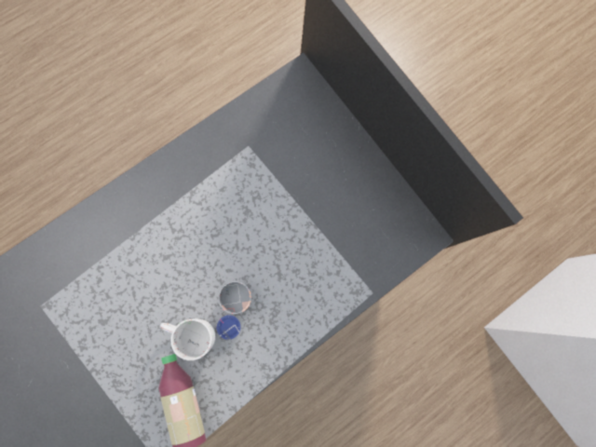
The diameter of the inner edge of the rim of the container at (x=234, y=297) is 2.5 inches.
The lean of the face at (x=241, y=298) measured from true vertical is 90 degrees.
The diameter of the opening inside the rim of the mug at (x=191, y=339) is 2.9 inches.
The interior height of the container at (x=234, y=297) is 1.5 inches.
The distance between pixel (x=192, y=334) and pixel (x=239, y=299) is 4.9 inches.
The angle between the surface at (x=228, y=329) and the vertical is 89 degrees.
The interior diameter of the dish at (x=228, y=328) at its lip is 1.7 inches.
